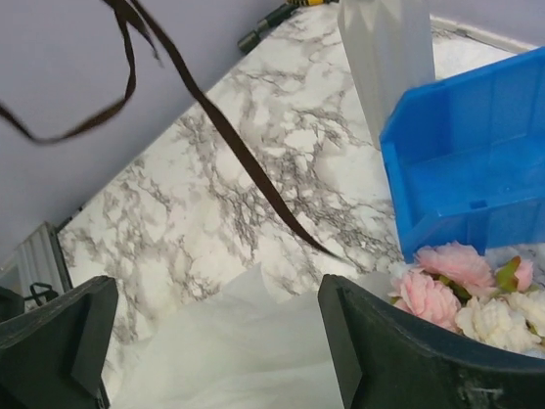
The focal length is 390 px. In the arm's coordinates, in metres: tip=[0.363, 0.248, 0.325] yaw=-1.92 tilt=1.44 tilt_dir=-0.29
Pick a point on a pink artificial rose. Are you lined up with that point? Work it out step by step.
Pink artificial rose: pixel (523, 273)
Where the gripper would land if it went straight down: (367, 397)
Gap right in the picture ~ 0.156 m
Gap up in the picture ~ 0.079 m
Picture right, in the arm's axes = (cos(yaw), sin(yaw)) = (cos(-1.92), sin(-1.92)) = (-0.342, -0.940)
Picture up, in the arm's axes = (-sin(yaw), cos(yaw)) = (0.940, -0.342)
Move = gap right * picture right + gap up * picture up = 0.156 * (-0.342, -0.940) + 0.079 * (0.940, -0.342) = (0.021, -0.174) m
Goal = tip + move = (0.363, 0.248) + (0.021, -0.174) = (0.384, 0.074) m
Distance to move = sqrt(0.021**2 + (-0.174)**2) = 0.175 m
Lined up (within 0.02 m)? 0.175 >= 0.02, so no
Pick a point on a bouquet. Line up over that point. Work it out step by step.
Bouquet: pixel (452, 290)
Where the gripper would land if it went straight down: (367, 397)
Gap right in the picture ~ 0.101 m
Gap up in the picture ~ 0.082 m
Picture right, in the arm's axes = (cos(yaw), sin(yaw)) = (cos(-1.92), sin(-1.92)) = (-0.342, -0.940)
Picture up, in the arm's axes = (-sin(yaw), cos(yaw)) = (0.940, -0.342)
Move = gap right * picture right + gap up * picture up = 0.101 * (-0.342, -0.940) + 0.082 * (0.940, -0.342) = (0.043, -0.123) m
Goal = tip + move = (0.363, 0.248) + (0.043, -0.123) = (0.406, 0.125) m
Distance to move = sqrt(0.043**2 + (-0.123)**2) = 0.130 m
Lined up before moving (within 0.02 m)? 0.130 >= 0.02, so no
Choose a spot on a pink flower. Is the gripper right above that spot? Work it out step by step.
Pink flower: pixel (454, 260)
Where the gripper would land if it went straight down: (367, 397)
Gap right in the picture ~ 0.108 m
Gap up in the picture ~ 0.100 m
Picture right, in the arm's axes = (cos(yaw), sin(yaw)) = (cos(-1.92), sin(-1.92)) = (-0.342, -0.940)
Picture up, in the arm's axes = (-sin(yaw), cos(yaw)) = (0.940, -0.342)
Move = gap right * picture right + gap up * picture up = 0.108 * (-0.342, -0.940) + 0.100 * (0.940, -0.342) = (0.057, -0.136) m
Goal = tip + move = (0.363, 0.248) + (0.057, -0.136) = (0.420, 0.112) m
Distance to move = sqrt(0.057**2 + (-0.136)**2) = 0.147 m
Lined up (within 0.02 m)? 0.147 >= 0.02, so no
